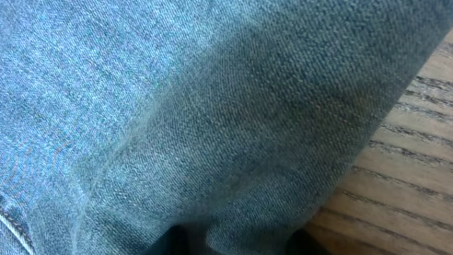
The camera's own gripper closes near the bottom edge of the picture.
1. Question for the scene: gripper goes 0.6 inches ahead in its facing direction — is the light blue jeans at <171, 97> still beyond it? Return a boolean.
True
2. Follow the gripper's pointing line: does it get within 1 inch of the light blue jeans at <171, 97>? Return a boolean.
False
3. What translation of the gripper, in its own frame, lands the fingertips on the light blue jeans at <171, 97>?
0.9 inches to the left; 1.6 inches up; 1.0 inches forward
